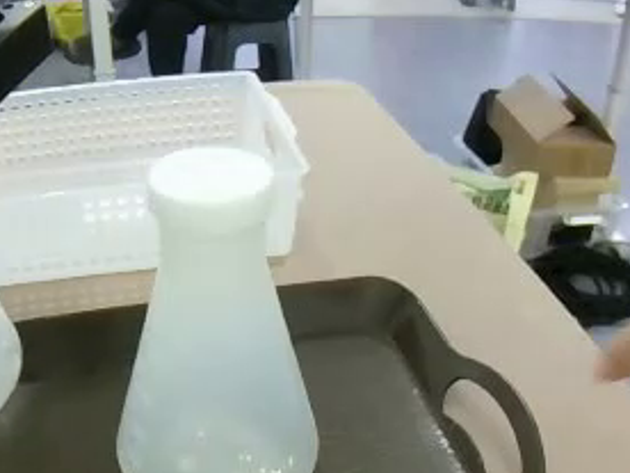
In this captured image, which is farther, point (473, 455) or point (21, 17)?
point (473, 455)

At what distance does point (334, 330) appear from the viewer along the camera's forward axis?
0.531m

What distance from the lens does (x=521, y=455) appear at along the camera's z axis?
0.412m

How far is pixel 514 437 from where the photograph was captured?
42.4cm

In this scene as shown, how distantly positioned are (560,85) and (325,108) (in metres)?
1.640

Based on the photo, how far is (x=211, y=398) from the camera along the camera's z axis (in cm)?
35.7

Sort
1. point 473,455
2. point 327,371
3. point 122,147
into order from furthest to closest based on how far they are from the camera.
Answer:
point 122,147 > point 327,371 > point 473,455

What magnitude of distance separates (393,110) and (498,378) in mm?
2850

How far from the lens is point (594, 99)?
11.686 feet

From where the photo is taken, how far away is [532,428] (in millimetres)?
420

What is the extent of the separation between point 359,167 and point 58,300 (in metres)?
0.311

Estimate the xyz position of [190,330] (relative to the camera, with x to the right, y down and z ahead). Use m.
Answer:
(-0.052, 0.039, 0.345)

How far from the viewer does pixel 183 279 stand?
0.336m

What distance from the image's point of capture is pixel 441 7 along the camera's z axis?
15.414 feet

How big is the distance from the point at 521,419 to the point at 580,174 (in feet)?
6.019

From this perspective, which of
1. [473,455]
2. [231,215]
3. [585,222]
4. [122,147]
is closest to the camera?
[231,215]

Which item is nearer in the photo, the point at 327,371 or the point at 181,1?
the point at 327,371

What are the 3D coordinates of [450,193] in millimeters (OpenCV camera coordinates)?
(118, -39, 717)

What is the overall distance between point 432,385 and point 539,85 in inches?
78.14

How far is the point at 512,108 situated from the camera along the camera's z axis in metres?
2.244

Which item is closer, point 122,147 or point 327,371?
point 327,371

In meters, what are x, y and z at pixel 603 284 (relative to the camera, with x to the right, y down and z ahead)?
(0.782, 0.109, 2.150)

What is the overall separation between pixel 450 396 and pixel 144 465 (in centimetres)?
19.1
